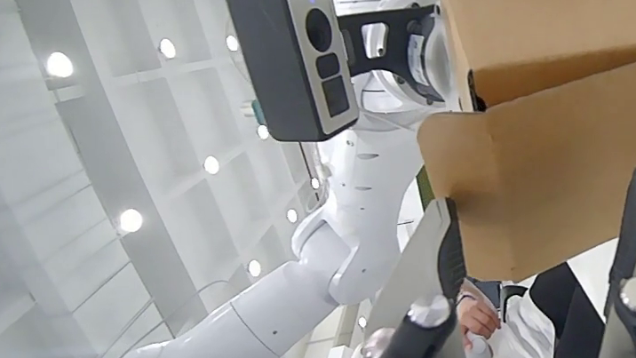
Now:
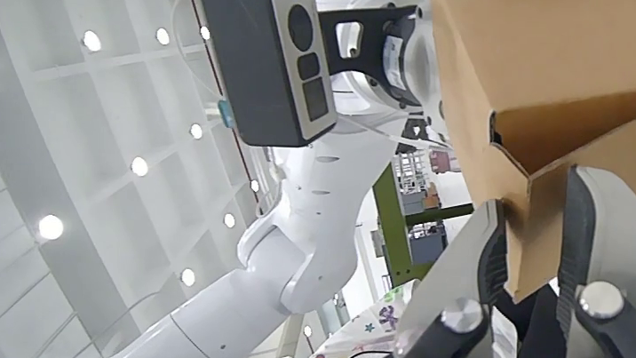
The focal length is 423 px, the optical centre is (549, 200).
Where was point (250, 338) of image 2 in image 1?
[300, 326]
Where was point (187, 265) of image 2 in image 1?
[254, 257]
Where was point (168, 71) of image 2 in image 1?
[236, 76]
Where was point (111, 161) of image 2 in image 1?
[186, 159]
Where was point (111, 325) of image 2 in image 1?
[178, 309]
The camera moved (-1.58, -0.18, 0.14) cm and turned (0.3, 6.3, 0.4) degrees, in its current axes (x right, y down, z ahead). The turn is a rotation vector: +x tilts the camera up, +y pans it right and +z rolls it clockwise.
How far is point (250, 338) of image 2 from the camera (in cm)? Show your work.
Same point in image 1: (300, 326)
Lens distortion: too large to triangulate
Depth ≈ 44.5 cm
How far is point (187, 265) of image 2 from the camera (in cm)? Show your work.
Same point in image 1: (254, 257)
Lens distortion: too large to triangulate
Depth ≈ 522.9 cm
